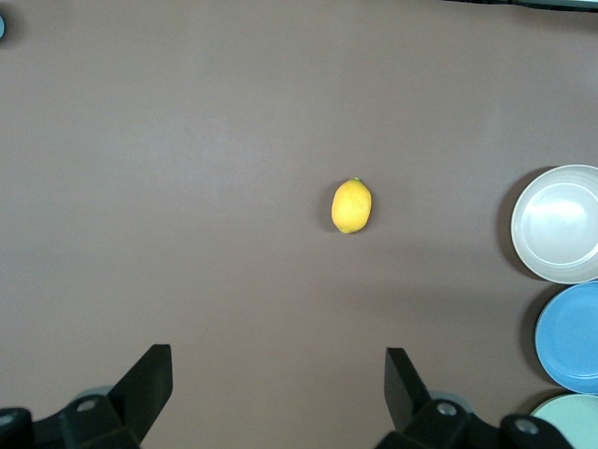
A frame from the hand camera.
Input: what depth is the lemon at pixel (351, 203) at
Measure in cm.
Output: Around 57.0 cm
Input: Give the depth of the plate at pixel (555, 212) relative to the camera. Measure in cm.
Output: Around 60.0 cm
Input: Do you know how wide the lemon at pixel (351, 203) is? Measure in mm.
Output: Around 61 mm
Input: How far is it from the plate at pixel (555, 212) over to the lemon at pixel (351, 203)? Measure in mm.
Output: Around 347 mm
